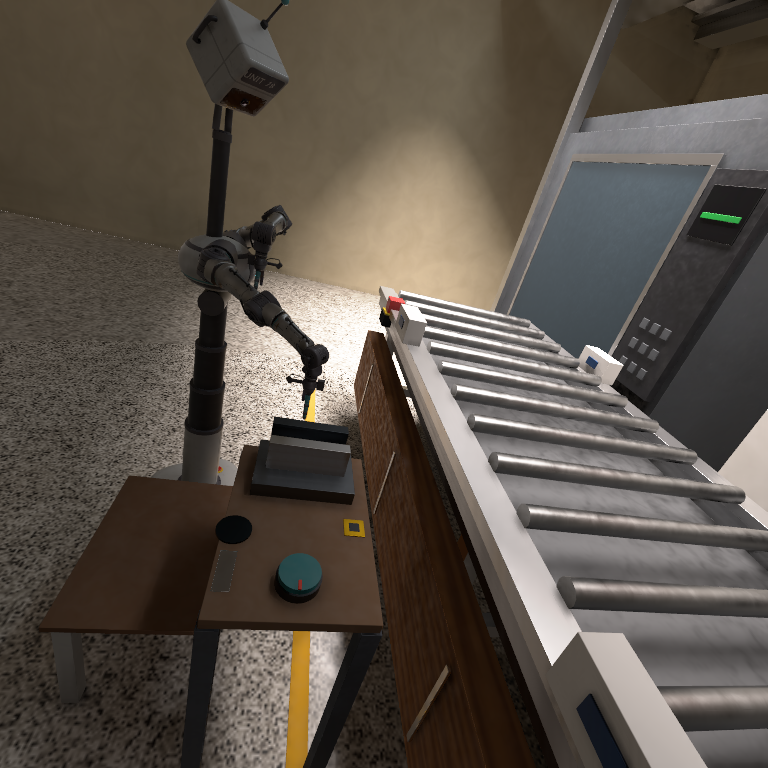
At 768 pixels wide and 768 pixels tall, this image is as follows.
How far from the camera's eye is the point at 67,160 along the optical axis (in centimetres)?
528.2

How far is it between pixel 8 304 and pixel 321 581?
3.94m

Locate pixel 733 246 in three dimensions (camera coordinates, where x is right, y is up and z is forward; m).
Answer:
(1.760, 0.692, 2.104)

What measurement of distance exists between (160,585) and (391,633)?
82.1 cm

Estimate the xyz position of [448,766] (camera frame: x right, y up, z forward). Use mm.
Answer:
(157, -933, 1020)

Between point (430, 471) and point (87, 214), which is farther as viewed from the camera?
point (87, 214)

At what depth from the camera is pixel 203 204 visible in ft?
18.76

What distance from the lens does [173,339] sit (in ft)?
11.85

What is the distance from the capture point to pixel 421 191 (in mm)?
6004

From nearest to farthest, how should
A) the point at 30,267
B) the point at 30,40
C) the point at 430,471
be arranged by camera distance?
the point at 430,471 → the point at 30,267 → the point at 30,40

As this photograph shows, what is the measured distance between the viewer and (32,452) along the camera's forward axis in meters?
2.16

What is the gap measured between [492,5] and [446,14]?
0.58 meters

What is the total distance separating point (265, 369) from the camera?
11.729ft

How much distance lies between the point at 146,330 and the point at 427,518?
3.22 metres

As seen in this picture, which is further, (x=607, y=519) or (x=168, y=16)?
(x=168, y=16)

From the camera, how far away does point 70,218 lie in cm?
559.0

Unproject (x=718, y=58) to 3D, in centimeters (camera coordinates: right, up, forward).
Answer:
(450.7, 438.6, 563.0)

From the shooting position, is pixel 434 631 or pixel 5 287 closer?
pixel 434 631

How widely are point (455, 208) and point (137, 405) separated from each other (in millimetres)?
5154

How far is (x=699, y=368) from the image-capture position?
2.35 m

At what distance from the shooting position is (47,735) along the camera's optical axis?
1.25 meters

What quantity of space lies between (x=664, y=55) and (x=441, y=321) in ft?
19.70

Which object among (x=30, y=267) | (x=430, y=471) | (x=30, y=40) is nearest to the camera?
(x=430, y=471)
